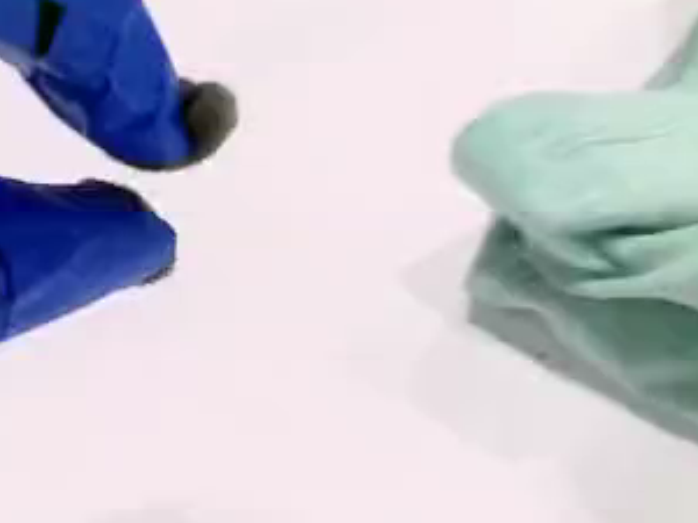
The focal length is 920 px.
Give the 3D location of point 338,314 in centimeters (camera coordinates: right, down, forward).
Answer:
(-0.3, 1.1, 18.6)

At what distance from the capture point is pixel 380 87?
0.704 feet

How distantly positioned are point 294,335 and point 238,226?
36 mm

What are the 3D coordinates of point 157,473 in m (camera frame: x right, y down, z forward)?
(-0.040, 0.044, 0.185)

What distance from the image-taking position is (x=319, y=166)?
0.210 metres

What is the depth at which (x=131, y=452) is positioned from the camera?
19.1 cm

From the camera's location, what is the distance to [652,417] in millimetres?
147

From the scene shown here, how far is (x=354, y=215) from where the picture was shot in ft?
0.647

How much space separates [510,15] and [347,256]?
0.064 m

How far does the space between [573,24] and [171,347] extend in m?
0.108

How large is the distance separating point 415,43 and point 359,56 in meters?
0.014

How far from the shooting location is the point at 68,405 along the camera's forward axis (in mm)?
207

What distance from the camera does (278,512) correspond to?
16.7 cm

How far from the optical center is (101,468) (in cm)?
19.2

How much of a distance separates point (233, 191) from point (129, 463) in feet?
0.227

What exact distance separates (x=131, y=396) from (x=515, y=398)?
0.086 m

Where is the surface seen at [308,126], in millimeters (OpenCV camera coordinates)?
(-10, -32, 218)

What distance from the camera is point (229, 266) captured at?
8.16 inches
